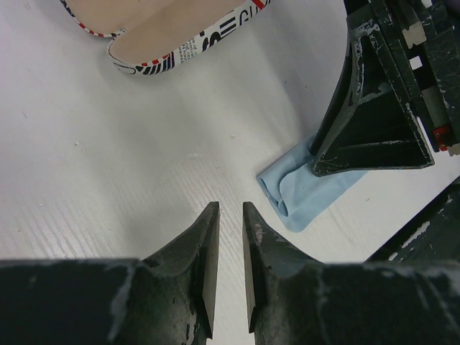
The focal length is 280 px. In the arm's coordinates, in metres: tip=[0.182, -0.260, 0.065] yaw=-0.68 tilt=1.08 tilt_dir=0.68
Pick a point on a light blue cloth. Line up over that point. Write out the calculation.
Light blue cloth: at (297, 194)
Where the gripper would land: (203, 210)
Offset right in the picture ≈ 0.078 m
Offset up in the picture ≈ 0.013 m
Picture right, in the arm's axes = (cos(yaw), sin(yaw)) = (cos(-0.68), sin(-0.68)) = (0.778, -0.629)
Picture up, in the arm's axes = (-sin(yaw), cos(yaw)) = (0.629, 0.778)
Move = offset right * picture right + offset up * picture up = 0.078 * (0.778, -0.629) + 0.013 * (0.629, 0.778) = (0.069, -0.039) m
New position = tip + move = (0.182, -0.260) + (0.069, -0.039) = (0.251, -0.299) m
Distance to move = sqrt(0.069^2 + (-0.039)^2) = 0.079 m
Lined up before the move (within 0.02 m)? 0.079 >= 0.02, so no
